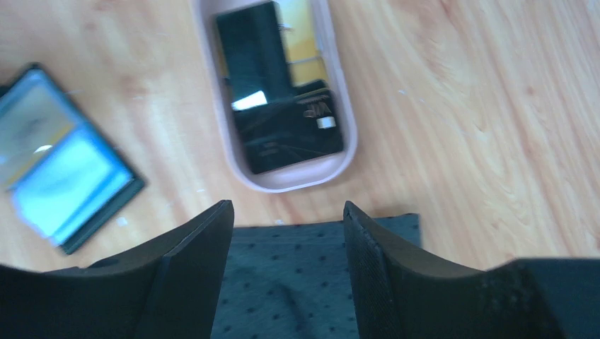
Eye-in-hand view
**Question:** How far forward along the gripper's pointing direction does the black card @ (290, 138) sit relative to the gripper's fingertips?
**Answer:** 10.8 cm

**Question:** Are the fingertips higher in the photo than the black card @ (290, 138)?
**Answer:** No

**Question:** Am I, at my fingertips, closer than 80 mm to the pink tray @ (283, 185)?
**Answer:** No

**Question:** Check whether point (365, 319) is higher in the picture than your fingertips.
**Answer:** No

